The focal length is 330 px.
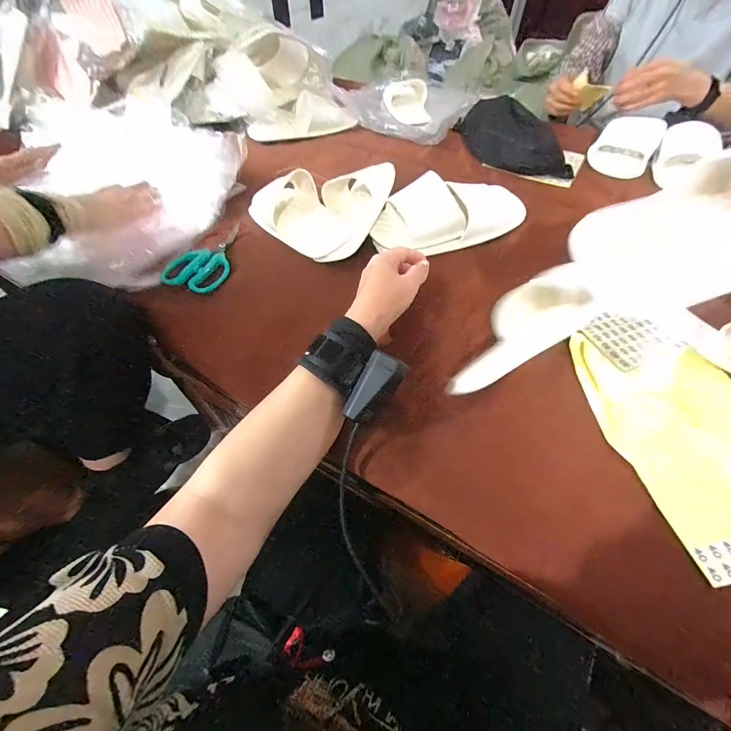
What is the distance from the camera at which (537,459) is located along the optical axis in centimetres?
34.8

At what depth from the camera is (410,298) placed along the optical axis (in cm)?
35.2

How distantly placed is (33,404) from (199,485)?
0.34m

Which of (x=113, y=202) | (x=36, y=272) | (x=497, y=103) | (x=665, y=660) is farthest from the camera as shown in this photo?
(x=497, y=103)

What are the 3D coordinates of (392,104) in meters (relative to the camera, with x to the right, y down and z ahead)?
(0.067, -0.657, 0.844)

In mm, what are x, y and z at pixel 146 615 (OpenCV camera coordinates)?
(-127, 145, 195)

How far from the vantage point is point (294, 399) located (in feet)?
1.00

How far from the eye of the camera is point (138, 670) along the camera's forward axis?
18.7cm

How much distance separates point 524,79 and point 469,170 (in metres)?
1.18

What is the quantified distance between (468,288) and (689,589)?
0.37m

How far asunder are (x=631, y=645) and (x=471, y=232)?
49.3cm

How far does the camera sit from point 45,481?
0.52 meters

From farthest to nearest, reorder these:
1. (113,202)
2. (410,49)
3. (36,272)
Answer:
(410,49), (113,202), (36,272)

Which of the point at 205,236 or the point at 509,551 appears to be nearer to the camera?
the point at 509,551

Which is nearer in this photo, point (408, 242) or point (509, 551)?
point (509, 551)

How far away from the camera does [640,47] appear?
32.91 inches

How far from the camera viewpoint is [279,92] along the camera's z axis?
74.0 centimetres

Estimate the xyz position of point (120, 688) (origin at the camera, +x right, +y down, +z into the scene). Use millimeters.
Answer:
(-131, 173, 179)

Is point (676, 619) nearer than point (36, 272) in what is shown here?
Yes

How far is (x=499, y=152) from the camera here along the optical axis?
2.253 ft

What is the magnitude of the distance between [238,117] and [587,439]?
902 mm

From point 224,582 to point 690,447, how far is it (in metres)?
0.44

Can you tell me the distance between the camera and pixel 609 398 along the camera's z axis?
1.185 ft
